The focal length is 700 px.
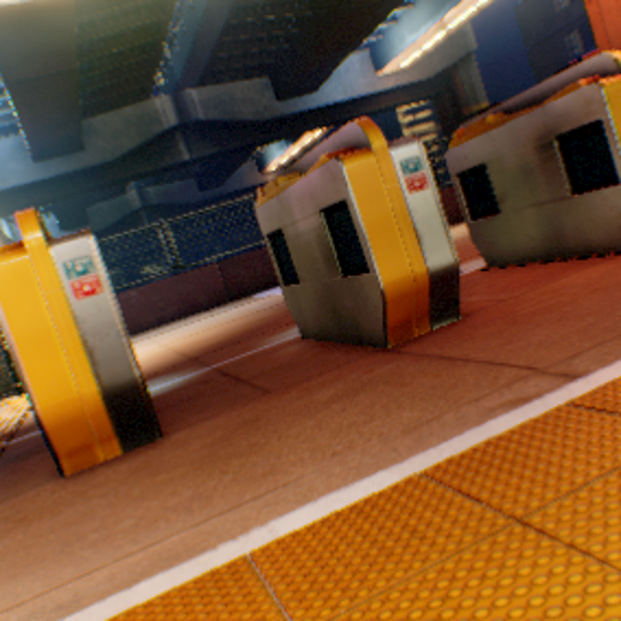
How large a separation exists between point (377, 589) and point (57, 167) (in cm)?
3172

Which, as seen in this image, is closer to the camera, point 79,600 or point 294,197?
point 79,600

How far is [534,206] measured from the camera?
197 inches

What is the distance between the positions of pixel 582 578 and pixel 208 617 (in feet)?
2.48

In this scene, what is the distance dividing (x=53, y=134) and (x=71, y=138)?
1.48 metres

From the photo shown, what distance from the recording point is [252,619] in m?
1.40

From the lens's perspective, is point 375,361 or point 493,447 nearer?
point 493,447

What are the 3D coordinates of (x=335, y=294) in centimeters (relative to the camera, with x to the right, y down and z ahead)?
(17, -11, 432)

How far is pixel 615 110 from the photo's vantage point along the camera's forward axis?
13.4 ft

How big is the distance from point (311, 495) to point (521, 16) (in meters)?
50.6

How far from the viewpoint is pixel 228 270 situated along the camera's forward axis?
15.7 m

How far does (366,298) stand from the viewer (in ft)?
12.7

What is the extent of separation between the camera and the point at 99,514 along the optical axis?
99.4 inches

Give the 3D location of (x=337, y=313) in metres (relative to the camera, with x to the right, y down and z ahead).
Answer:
(0.18, 0.01, 4.41)

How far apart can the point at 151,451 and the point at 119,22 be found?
22.3m

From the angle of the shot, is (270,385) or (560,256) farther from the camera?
(560,256)

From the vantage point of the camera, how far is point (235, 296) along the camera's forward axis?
1575 cm

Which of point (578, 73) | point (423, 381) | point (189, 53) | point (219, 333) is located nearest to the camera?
point (423, 381)

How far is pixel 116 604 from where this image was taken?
1718 mm

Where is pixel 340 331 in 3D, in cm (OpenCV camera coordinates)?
(20, 13, 449)

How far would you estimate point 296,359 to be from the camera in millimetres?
4496

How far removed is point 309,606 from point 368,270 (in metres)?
2.81

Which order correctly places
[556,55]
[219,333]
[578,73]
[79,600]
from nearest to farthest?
[79,600], [578,73], [219,333], [556,55]
